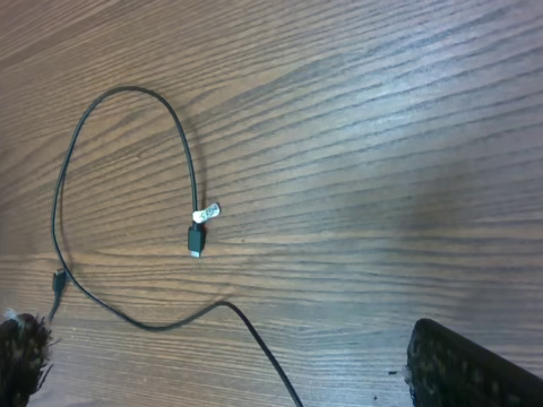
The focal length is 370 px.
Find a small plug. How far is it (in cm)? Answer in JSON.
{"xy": [196, 231], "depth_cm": 30.2}
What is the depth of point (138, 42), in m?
0.310
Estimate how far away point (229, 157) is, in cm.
28.9
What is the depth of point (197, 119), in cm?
29.6
